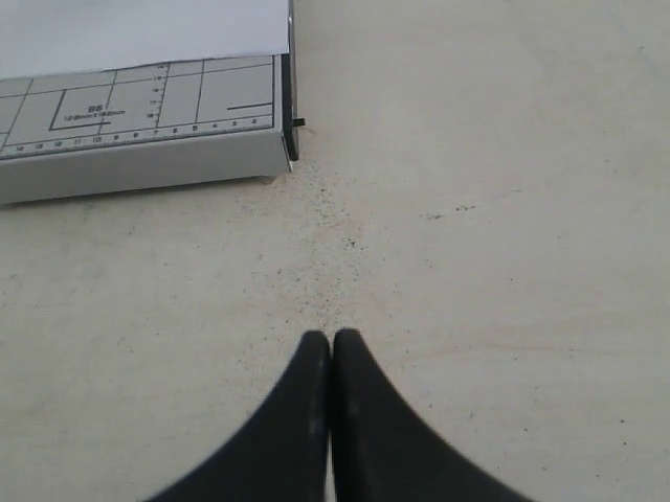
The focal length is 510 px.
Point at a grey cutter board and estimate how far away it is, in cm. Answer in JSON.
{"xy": [169, 124], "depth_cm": 26.2}
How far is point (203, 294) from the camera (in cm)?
24.5
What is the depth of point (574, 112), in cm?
28.6
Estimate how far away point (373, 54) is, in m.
0.34
